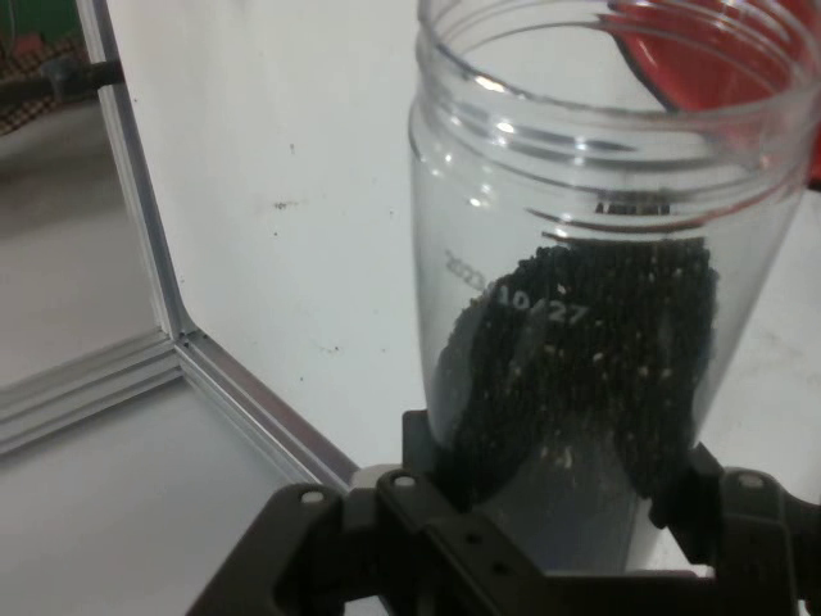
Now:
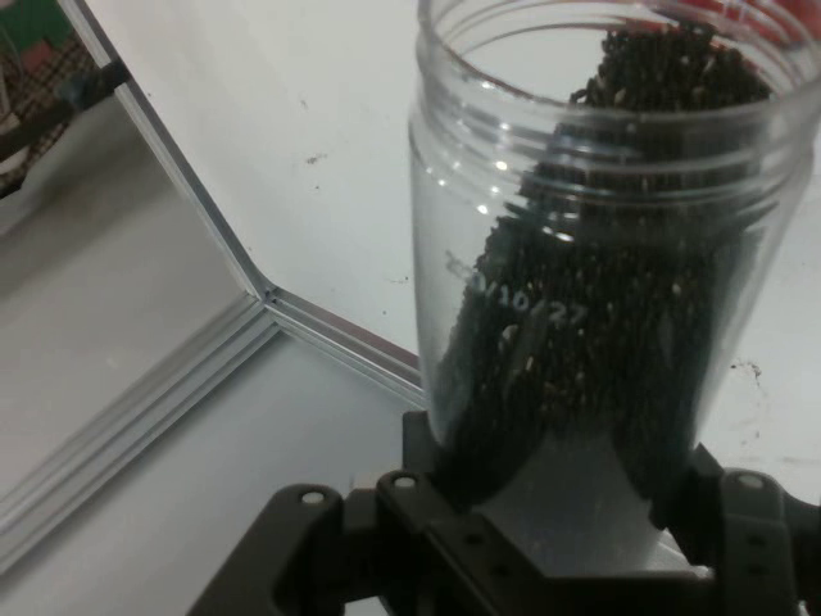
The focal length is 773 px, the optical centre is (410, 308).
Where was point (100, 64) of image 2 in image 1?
[93, 61]
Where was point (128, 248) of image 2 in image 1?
[52, 252]
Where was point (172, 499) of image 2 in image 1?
[7, 518]
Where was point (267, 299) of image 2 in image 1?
[179, 340]
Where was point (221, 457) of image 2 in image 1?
[75, 488]
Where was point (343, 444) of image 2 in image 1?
[210, 509]
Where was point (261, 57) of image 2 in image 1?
[263, 91]
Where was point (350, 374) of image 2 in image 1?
[241, 439]
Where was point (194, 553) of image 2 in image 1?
[11, 582]
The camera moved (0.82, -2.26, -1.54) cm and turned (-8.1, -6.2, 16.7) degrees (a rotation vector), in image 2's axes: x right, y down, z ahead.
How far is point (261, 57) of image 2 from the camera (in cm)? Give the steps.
In image 1: (263, 91)
Lens distortion: small
Without the rotation = (263, 91) rotated by (8.1, 6.2, -16.7) degrees = (269, 16)
Disparity in y = 16 - 57 = -41 px
Pixels from centre = 16 - 308 = -292 px
Depth = (focal length · move down - pixels from centre · move ahead) / disparity = (773 · (-2.26) - (-292) · (-1.54)) / (-41) = (-1746.98 - 449.68) / (-41) = -2196.66 / (-41) = 53.6 cm
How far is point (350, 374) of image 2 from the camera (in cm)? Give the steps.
In image 1: (241, 439)
Lens distortion: small
Without the rotation = (241, 439) rotated by (8.1, 6.2, -16.7) degrees = (356, 358)
Disparity in y = 358 - 374 = -16 px
Pixels from centre = 358 - 308 = 50 px
Depth = (focal length · move down - pixels from centre · move ahead) / disparity = (773 · (-2.26) - 50 · (-1.54)) / (-16) = (-1746.98 - (-77)) / (-16) = -1669.98 / (-16) = 104.4 cm
